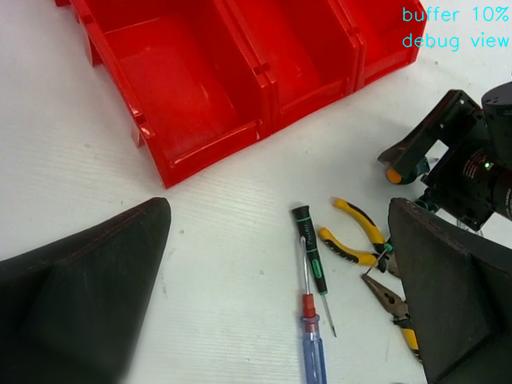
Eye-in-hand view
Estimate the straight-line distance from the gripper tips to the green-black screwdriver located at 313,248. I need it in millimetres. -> about 255 mm
